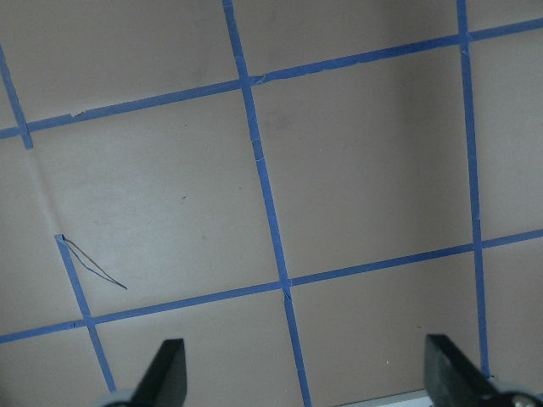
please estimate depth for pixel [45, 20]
40.2 cm
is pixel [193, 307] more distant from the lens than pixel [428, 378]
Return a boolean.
true
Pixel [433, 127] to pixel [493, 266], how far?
19.4 cm
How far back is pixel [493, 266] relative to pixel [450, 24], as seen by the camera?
7.3 cm
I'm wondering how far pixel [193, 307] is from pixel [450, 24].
43.5 cm
